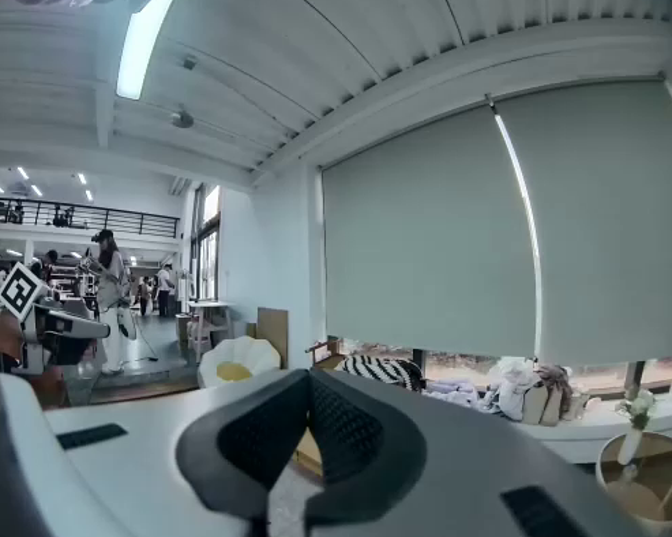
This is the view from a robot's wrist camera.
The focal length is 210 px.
the spot at pixel (451, 176) z distance from camera (m): 1.37
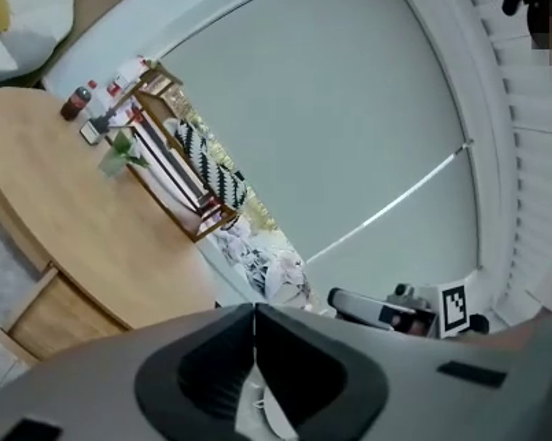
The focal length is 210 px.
the spot at pixel (382, 98) z distance from camera (m): 1.22
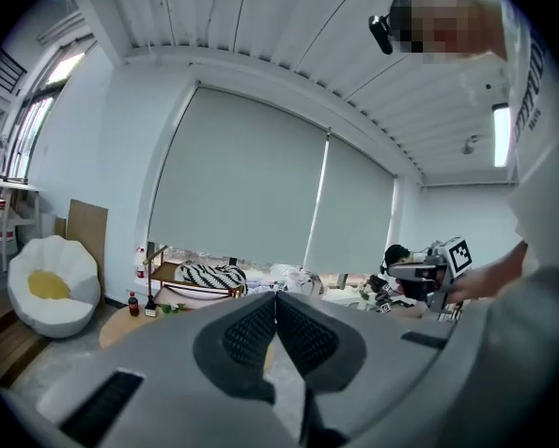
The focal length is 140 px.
the spot at pixel (346, 172) z distance from camera (m): 1.81
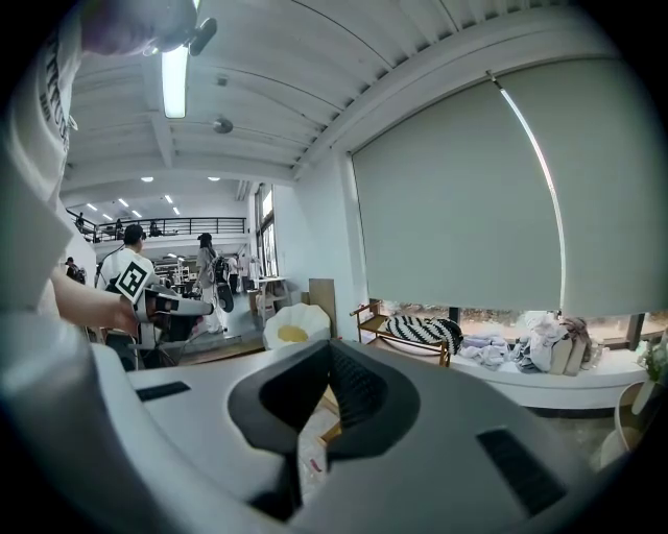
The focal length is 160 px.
the spot at pixel (283, 275) z distance from camera (m): 3.36
